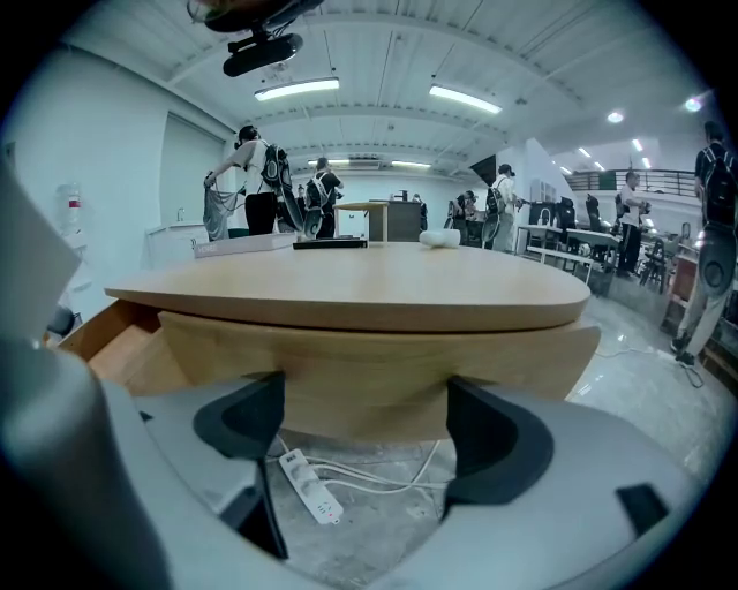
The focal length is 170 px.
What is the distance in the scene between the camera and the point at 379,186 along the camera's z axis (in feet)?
16.45

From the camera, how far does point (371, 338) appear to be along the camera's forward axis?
0.09 metres

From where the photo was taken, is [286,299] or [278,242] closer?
[286,299]

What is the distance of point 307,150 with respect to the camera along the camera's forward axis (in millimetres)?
3789

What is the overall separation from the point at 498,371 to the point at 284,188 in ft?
5.72

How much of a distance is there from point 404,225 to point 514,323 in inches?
59.26

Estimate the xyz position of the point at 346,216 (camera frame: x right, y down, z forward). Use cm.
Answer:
(-68.0, -249.7, 551.1)

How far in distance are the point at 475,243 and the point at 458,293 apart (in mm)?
5047

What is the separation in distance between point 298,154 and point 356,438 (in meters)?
5.60

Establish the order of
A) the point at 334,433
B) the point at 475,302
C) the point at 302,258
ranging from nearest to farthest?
the point at 475,302
the point at 334,433
the point at 302,258

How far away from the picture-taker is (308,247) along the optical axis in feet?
1.15

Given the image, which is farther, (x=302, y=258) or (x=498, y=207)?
(x=498, y=207)

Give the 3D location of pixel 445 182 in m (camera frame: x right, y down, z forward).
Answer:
(2.626, -3.629, 4.993)

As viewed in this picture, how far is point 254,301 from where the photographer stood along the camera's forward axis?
90mm

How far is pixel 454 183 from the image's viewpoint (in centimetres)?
501.7

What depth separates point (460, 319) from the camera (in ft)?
0.27

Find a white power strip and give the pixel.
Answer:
(308, 485)

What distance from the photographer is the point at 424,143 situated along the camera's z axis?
3592mm
